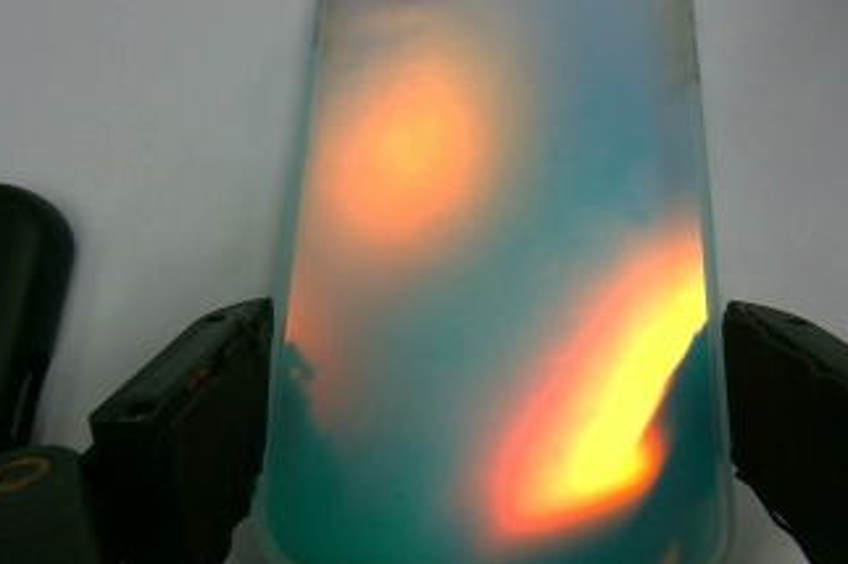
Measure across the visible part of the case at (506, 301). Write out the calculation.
True size ≈ 7.1 cm
Opposite edges: (277, 301), (717, 301)
Size in pixels = 717 - 277 = 440 px
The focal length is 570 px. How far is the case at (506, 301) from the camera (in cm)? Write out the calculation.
Depth = focal length × true size / size in pixels = 570 × 7.1 / 440 = 9.2 cm
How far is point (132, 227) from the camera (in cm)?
10.9
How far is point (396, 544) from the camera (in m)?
0.084
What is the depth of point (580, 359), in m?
0.090
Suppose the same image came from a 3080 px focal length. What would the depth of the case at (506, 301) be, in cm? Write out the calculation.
Depth = focal length × true size / size in pixels = 3080 × 7.1 / 440 = 49.7 cm
